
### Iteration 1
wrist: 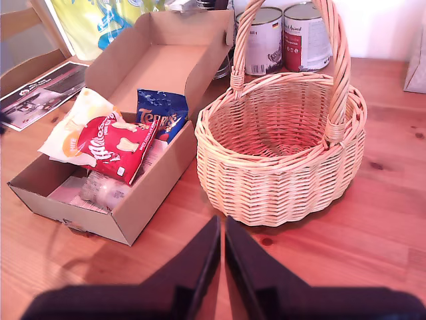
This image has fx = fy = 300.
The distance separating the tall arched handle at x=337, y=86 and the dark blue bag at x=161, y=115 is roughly 30 cm.
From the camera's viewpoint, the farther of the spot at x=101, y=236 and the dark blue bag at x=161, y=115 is the dark blue bag at x=161, y=115.

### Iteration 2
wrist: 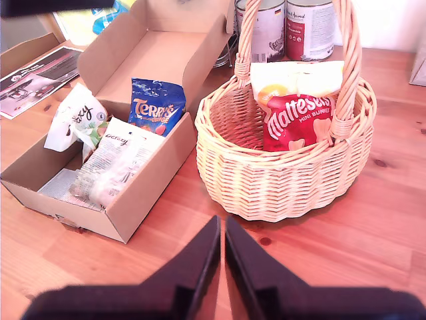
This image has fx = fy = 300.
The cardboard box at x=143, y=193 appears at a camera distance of 39 cm.
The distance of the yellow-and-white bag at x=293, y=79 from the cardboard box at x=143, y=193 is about 24 cm.
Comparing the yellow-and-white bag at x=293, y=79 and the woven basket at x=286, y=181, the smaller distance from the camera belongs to the woven basket.
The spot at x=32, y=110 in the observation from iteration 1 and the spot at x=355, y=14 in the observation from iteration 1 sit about 78 cm from each other.
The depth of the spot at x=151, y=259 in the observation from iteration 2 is 37 cm.
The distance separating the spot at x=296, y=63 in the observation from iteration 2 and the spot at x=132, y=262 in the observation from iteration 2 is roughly 33 cm.
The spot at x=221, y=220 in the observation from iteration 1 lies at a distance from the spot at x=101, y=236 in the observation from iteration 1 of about 35 cm.
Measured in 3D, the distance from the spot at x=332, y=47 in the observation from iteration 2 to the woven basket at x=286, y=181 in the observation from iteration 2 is 48 cm.
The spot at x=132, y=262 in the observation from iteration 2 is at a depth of 37 cm.
